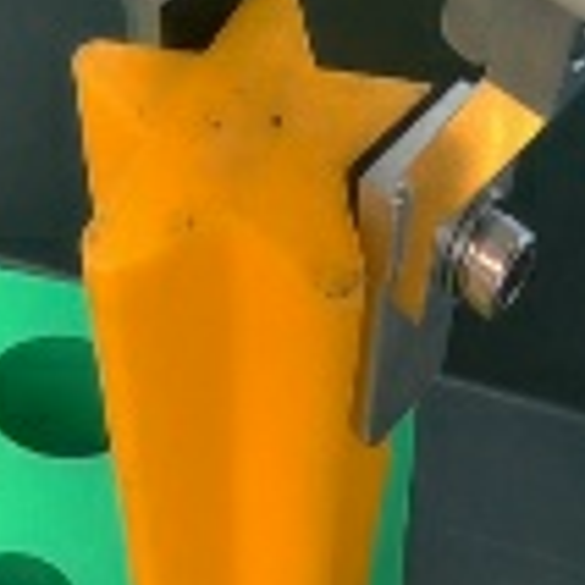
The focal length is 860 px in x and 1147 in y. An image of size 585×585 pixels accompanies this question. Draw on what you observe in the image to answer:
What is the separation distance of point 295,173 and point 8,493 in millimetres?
177

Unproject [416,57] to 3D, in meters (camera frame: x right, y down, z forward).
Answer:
(0.043, -0.061, 0.317)

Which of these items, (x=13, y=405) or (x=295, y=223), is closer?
(x=295, y=223)

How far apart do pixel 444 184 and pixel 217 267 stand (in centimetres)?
3.1

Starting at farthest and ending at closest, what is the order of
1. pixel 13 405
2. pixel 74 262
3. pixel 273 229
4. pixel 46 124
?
pixel 74 262, pixel 46 124, pixel 13 405, pixel 273 229

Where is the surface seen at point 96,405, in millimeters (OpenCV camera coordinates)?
(-71, 31, 310)

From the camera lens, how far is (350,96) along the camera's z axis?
13.2cm

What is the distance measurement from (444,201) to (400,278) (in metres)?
0.010

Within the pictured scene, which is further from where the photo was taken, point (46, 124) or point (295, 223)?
point (46, 124)

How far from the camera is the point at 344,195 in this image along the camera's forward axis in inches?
4.65

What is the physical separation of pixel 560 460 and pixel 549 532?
0.027m

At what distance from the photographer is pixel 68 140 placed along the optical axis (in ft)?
1.175

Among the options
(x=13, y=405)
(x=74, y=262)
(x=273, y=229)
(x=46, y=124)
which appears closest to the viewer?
(x=273, y=229)

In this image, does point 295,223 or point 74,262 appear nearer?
point 295,223

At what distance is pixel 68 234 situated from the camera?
1.240 ft

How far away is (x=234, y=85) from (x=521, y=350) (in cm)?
24.3

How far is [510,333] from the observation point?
0.350 meters

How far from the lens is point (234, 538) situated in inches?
5.90

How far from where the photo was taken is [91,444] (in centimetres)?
32.1

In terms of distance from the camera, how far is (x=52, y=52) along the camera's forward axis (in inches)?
13.56

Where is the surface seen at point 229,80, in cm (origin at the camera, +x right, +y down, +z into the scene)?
(-1.0, -2.4, 13.6)

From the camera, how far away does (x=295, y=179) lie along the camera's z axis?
0.397 ft
